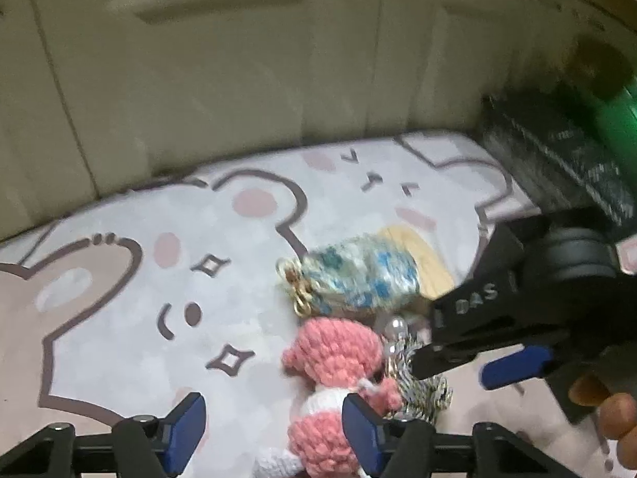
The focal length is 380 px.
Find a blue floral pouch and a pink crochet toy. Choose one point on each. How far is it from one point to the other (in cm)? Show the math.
Blue floral pouch: pixel (362, 276), depth ~ 27.0 cm
Pink crochet toy: pixel (339, 353), depth ~ 23.9 cm
Gap across the image ~ 5.4 cm
Depth gap = 27.0 - 23.9 = 3.1 cm
Distance = sqrt(gap across the image**2 + depth gap**2) = sqrt(5.4**2 + 3.1**2) = 6.2 cm
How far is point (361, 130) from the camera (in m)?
0.41
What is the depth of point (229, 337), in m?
0.28
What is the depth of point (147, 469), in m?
0.07
